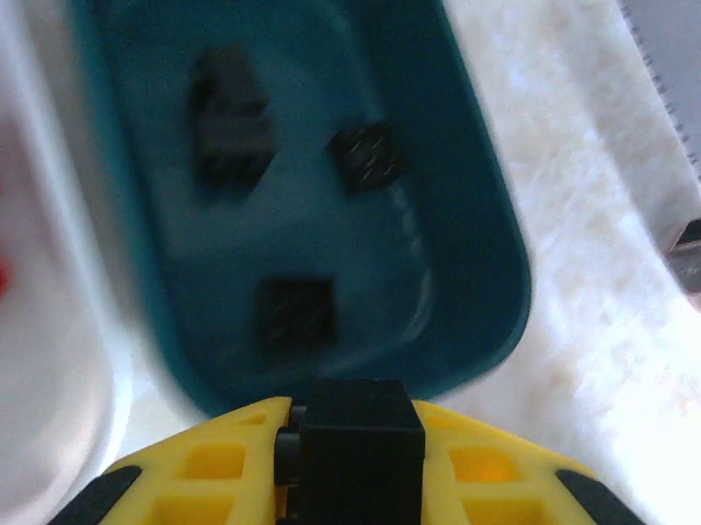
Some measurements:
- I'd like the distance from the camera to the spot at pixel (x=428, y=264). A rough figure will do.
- 10 inches.
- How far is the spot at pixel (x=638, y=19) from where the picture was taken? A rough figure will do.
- 18 inches.
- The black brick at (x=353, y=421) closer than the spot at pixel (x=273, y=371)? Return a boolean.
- True
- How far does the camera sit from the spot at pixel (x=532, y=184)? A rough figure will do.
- 12 inches.
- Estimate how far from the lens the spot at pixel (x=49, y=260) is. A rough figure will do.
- 7 inches.
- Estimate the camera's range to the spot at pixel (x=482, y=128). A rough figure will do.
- 8 inches.
